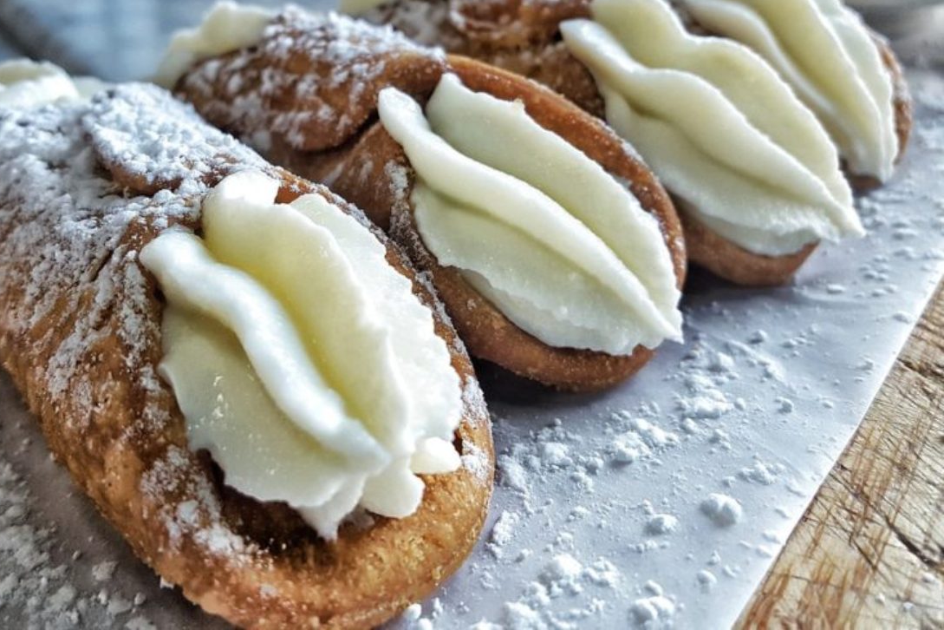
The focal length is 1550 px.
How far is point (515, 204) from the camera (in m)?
0.225
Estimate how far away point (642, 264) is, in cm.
23.0
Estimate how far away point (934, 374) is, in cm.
23.4
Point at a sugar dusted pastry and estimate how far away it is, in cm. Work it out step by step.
Pixel: (465, 187)
Endpoints: (207, 14), (678, 329)
Size in the image = √((678 − 207)² + (329 − 14)²) = 567 px
Actual size ≈ 8.6 cm
Depth = focal length × actual size / size in the image = 1550 × 8.6 / 567 = 23.5 cm
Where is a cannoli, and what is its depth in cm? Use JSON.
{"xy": [203, 346], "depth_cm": 20.0}
